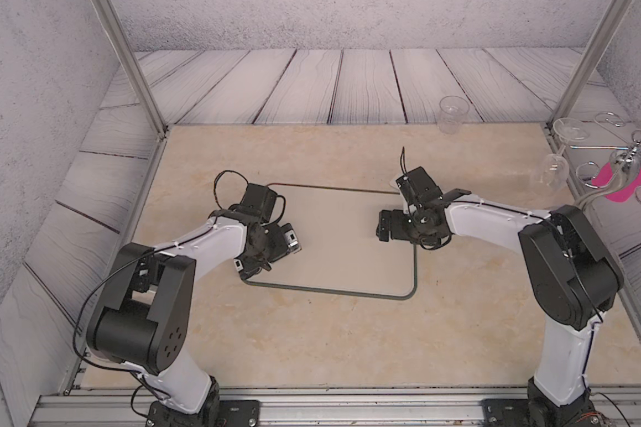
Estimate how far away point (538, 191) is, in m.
0.93
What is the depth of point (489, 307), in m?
0.89
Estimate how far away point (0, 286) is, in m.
0.68
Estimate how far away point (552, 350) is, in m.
0.60
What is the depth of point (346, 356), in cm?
82.6
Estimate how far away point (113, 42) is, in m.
1.03
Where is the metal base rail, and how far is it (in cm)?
(639, 418), 75.7 cm
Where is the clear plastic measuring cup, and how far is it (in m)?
(453, 108), 1.221 m
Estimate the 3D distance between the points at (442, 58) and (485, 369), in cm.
73.3
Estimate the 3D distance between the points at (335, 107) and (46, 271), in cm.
78.5
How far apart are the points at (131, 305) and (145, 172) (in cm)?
77.2
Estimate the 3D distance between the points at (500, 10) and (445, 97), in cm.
27.7
